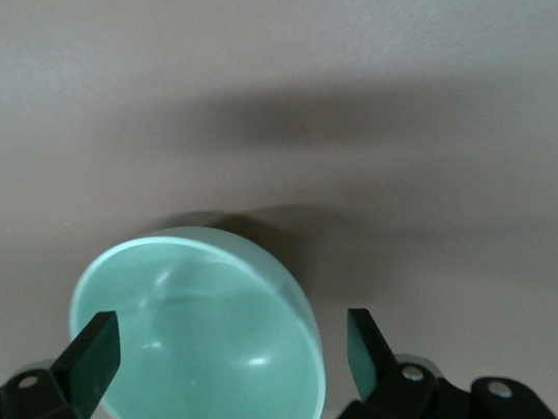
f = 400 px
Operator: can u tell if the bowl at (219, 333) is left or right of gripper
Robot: left
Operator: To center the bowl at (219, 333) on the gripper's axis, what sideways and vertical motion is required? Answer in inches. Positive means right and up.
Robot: -0.5, -1.7
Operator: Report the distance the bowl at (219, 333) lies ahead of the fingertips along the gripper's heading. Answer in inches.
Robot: 2.6
